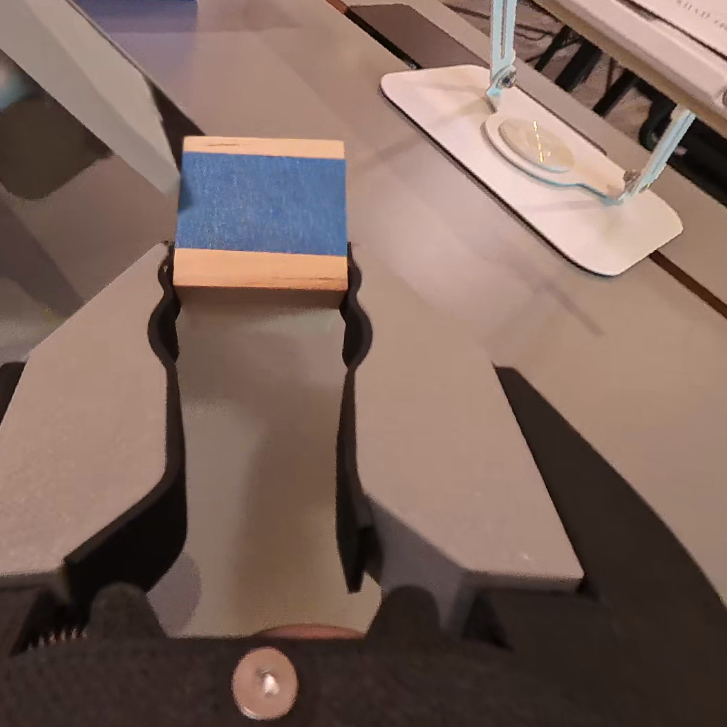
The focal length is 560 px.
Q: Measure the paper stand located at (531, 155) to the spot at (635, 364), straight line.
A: 18 centimetres
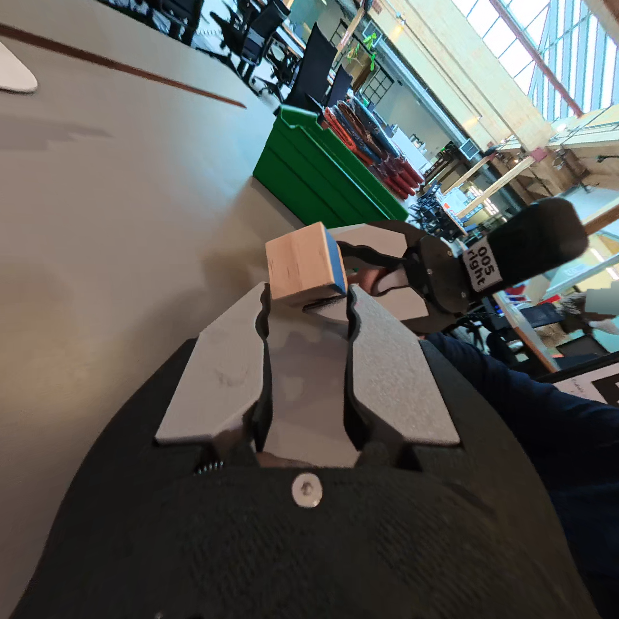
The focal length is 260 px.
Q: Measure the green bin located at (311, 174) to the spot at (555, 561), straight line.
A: 42 centimetres
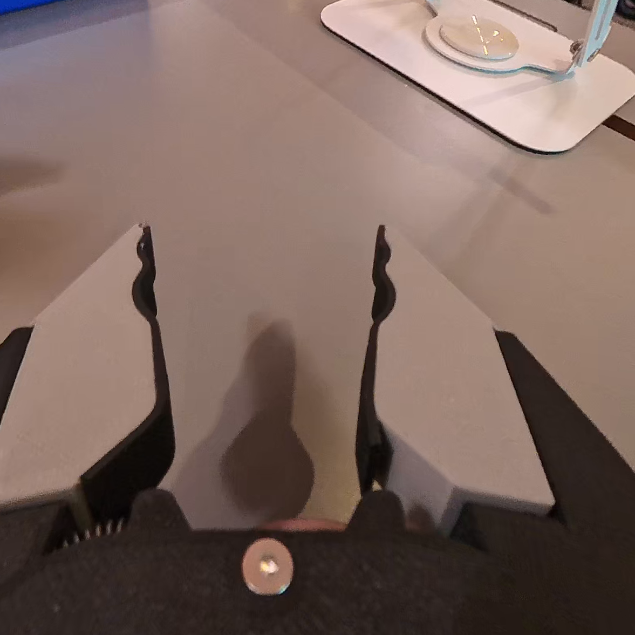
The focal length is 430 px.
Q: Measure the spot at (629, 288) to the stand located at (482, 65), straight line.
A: 20 centimetres
